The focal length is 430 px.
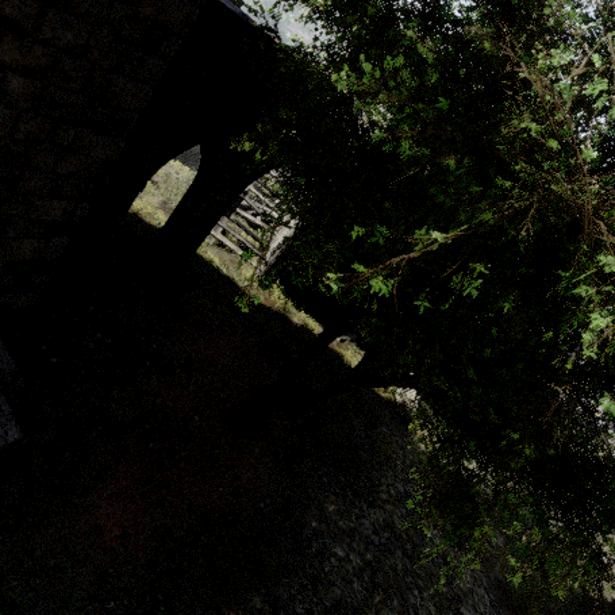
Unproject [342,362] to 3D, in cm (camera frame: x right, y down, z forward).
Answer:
(126, 187, 1509)

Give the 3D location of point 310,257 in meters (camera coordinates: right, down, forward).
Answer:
(0.13, -1.83, 15.33)

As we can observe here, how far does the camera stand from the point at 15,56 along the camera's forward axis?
4584mm

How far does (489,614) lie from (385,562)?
11.9 ft

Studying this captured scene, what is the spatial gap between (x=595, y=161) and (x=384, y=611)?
9017mm

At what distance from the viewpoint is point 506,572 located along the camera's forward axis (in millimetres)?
12581

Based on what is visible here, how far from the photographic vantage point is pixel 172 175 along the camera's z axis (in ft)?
60.9

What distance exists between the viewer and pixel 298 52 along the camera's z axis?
575cm

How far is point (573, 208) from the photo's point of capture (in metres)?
2.94

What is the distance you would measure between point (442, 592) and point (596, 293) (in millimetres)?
9677

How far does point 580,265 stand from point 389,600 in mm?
8788

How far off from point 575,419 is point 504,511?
1421 mm

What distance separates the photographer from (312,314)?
1653 cm

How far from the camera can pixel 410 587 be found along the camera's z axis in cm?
958

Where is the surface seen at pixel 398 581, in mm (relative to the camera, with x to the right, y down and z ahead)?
(1979, 5886, 9460)

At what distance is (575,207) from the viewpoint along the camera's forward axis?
292 cm

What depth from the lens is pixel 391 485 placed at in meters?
11.9
